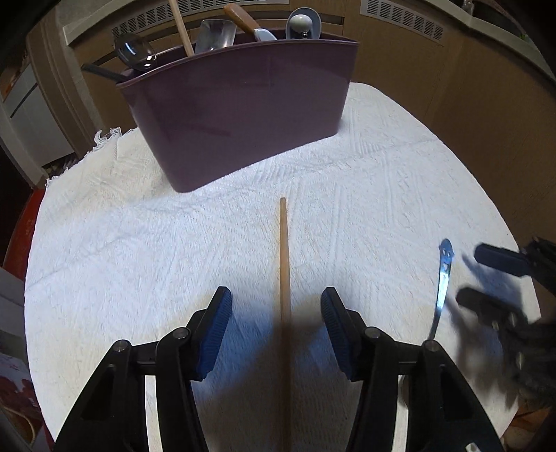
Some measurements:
| d(the long wooden stick near 285,261, the purple utensil holder near 243,115) | 0.105 m |
| the white towel near 138,243 range from camera | 0.141 m |
| the purple utensil holder near 243,115 range from camera | 0.132 m |
| depth gap the spot at 379,220 vs the spot at 230,308 | 0.033 m |
